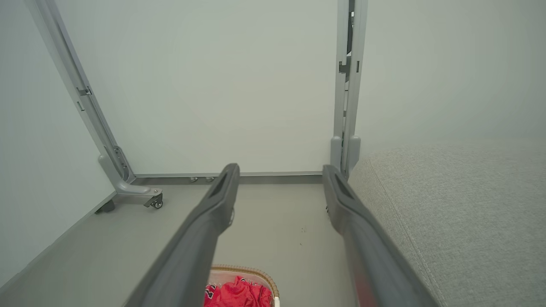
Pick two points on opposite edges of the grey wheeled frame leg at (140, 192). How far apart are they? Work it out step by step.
Real span ≈ 27.4 cm
Opposite edges: (103, 169), (161, 205)
Span in the image = √((161 - 103)² + (205 - 169)²) = 68 px
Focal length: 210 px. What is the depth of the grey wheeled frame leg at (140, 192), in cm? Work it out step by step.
Depth = focal length × real span / span in the image = 210 × 27.4 / 68 = 84.6 cm
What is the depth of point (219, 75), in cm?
74.2
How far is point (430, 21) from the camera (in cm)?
59.0
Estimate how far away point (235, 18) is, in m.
0.652
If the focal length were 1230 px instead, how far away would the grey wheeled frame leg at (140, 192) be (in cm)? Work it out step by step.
Depth = focal length × real span / span in the image = 1230 × 27.4 / 68 = 495.6 cm
